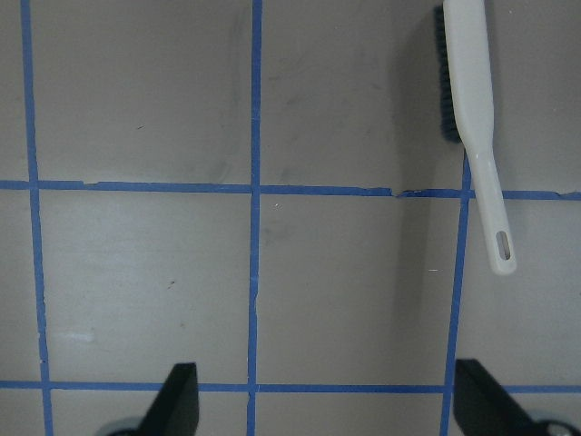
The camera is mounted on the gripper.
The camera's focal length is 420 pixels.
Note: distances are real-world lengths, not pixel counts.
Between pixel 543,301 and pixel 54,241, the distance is 57.5 cm.
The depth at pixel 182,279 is 48.5 cm.
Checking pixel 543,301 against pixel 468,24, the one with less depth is pixel 468,24.
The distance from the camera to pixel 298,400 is 51.1 cm.
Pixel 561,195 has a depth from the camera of 48.3 cm.
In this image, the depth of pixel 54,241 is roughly 47.5 cm.
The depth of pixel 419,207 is 48.0 cm.
